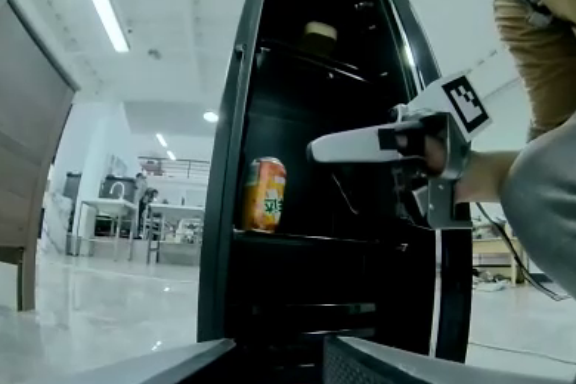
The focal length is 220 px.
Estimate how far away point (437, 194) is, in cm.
19.2
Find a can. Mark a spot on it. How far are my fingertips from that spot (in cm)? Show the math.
Where the fingertips would meet: at (297, 327), depth ≈ 11.0 cm
Can: at (265, 194), depth ≈ 32.1 cm
Ahead = object depth - fingertip depth = 32.1 - 11.0 = 21.1 cm
Right of the fingertips ≈ -3.3 cm
Down from the fingertips ≈ -9.9 cm
Distance = sqrt(ahead^2 + right^2 + down^2) = sqrt(21.1^2 + (-3.3)^2 + (-9.9)^2) = 23.5 cm
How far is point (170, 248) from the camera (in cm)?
285.0
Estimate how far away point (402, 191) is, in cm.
21.8
